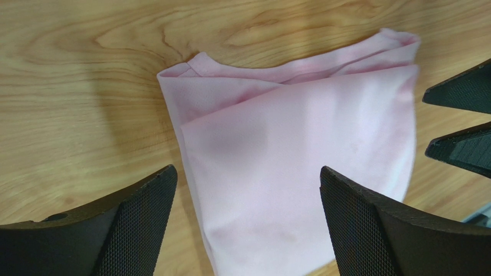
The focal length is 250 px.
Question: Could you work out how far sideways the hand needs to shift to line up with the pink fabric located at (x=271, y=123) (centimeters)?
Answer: right: 1.7 cm

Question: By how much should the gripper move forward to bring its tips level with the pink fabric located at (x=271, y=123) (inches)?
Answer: 1.9 in

